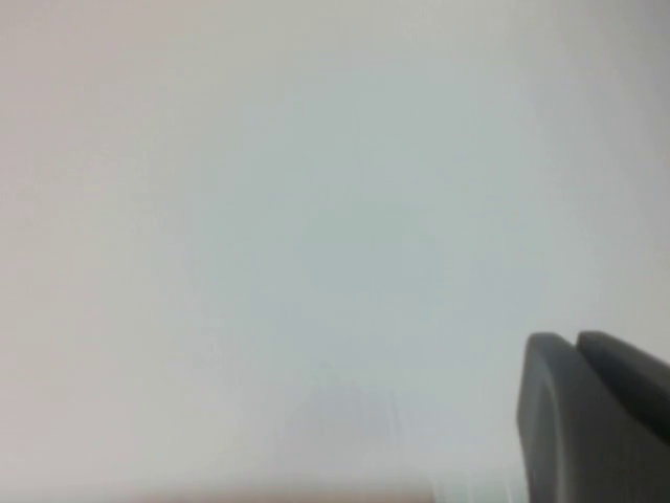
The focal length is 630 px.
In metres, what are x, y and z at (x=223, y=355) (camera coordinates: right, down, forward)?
(-0.087, 0.072, 0.506)

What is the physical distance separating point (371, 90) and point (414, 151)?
0.062 m

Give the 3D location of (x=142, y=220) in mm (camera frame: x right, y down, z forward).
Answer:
(-153, -36, 512)

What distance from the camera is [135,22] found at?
52.5 cm

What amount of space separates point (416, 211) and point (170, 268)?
8.03 inches

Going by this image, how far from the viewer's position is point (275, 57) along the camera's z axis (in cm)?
52.5

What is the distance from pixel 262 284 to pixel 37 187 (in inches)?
7.72

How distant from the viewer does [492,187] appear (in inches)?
20.45

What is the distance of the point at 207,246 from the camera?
512 mm

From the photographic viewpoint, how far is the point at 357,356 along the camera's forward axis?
0.507m

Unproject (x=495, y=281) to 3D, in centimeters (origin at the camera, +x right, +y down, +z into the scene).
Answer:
(13.1, 1.3, 51.3)

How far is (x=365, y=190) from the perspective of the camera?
1.697ft

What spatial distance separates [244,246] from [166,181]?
0.269 ft

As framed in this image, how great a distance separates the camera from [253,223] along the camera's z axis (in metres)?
0.513

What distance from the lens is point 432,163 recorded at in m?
0.520

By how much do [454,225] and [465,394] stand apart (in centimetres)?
13.6

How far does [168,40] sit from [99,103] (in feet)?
0.248

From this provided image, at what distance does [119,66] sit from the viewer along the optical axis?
521mm
